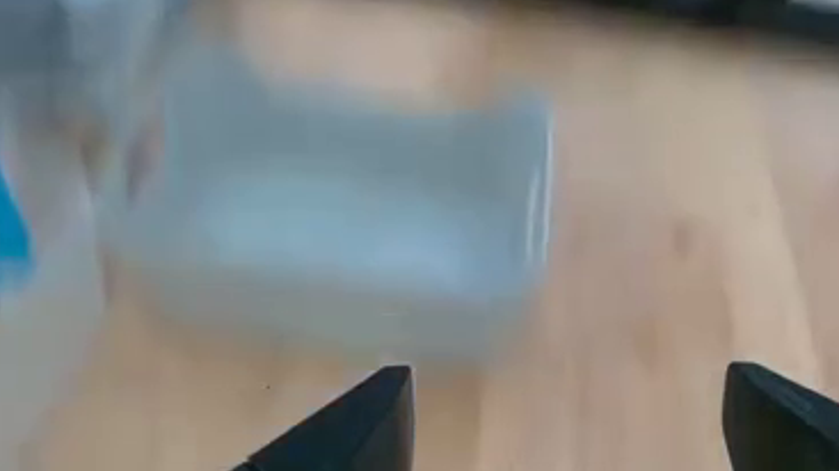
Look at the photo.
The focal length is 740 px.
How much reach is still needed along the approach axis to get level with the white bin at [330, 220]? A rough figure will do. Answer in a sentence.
The gripper's remaining advance to be level with the white bin at [330, 220] is 30 cm.

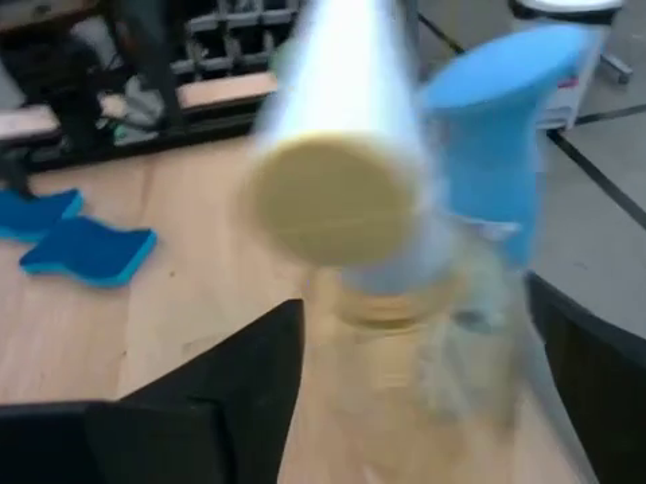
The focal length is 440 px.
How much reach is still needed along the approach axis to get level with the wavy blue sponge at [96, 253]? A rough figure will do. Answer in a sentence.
The gripper's remaining advance to be level with the wavy blue sponge at [96, 253] is 29 cm.

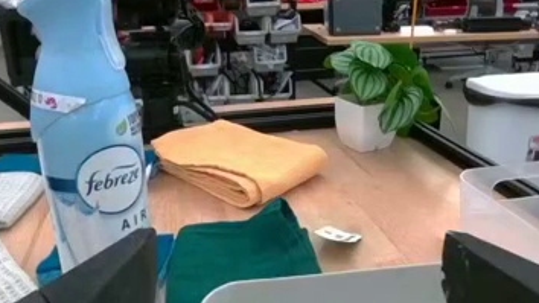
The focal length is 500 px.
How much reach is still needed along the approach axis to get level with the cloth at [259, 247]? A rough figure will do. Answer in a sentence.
The gripper's remaining advance to be level with the cloth at [259, 247] is 27 cm.

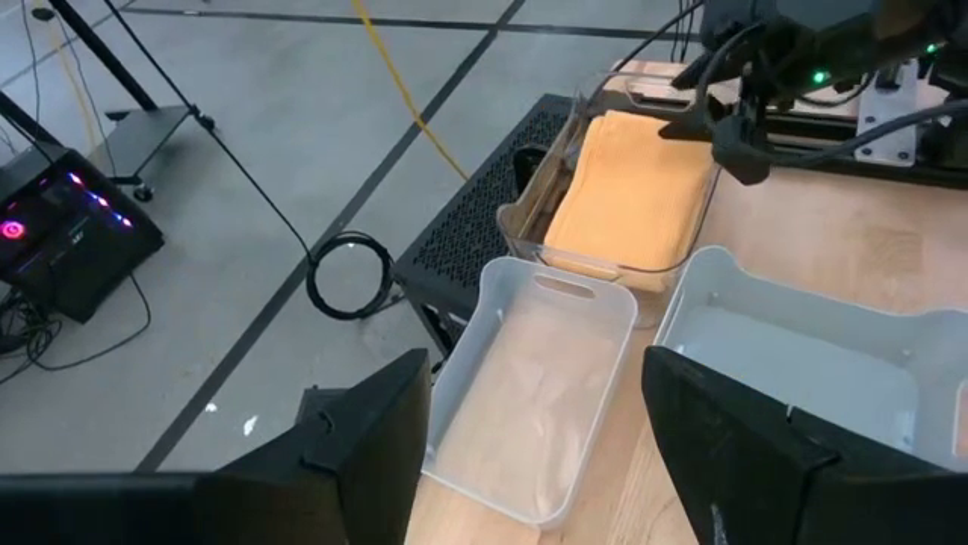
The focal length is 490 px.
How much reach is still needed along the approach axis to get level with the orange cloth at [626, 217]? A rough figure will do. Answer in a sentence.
The gripper's remaining advance to be level with the orange cloth is 39 cm.

